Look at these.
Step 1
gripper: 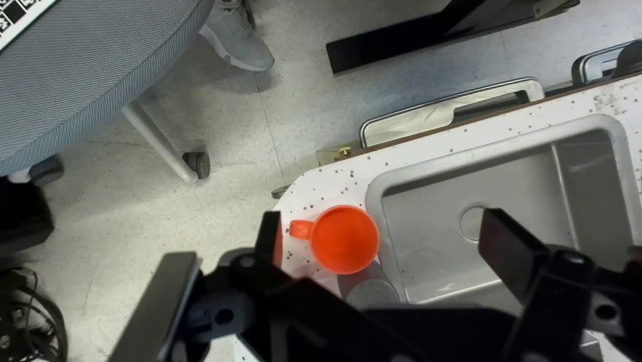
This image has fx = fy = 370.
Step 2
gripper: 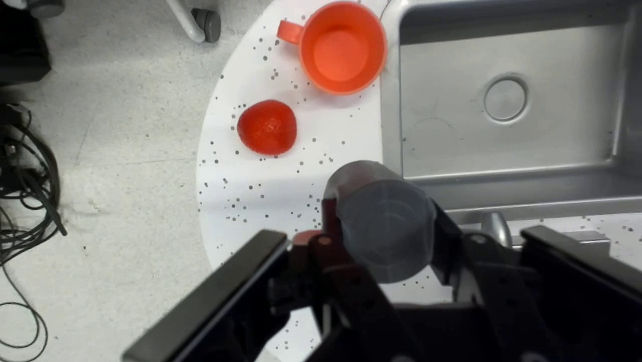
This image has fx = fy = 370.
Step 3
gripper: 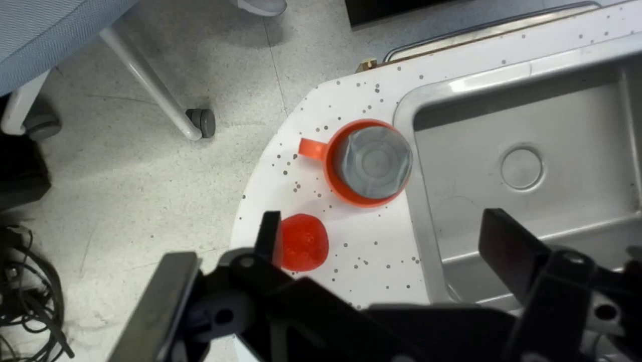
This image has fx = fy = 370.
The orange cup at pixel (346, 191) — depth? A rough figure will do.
It's roughly 243 mm from the lens.

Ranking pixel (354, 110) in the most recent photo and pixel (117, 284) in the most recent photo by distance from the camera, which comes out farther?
My answer is pixel (117, 284) in the most recent photo.

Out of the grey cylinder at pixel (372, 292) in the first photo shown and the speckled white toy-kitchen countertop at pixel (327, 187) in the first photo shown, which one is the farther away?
Looks like the speckled white toy-kitchen countertop.

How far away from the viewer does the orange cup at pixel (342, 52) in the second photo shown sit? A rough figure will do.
The camera is 277 mm from the orange cup at pixel (342, 52) in the second photo shown.

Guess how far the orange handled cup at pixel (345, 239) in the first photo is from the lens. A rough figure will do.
It's about 306 mm away.

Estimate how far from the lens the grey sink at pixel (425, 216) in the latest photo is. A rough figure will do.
I'd say 280 mm.

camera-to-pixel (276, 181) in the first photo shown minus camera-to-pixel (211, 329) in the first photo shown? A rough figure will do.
By about 804 mm.

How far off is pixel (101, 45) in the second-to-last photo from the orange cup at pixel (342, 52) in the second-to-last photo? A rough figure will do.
About 785 mm.

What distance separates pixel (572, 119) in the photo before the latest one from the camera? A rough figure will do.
Its depth is about 348 mm.

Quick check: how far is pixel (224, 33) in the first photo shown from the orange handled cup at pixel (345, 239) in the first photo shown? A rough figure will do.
That's roughly 560 mm.

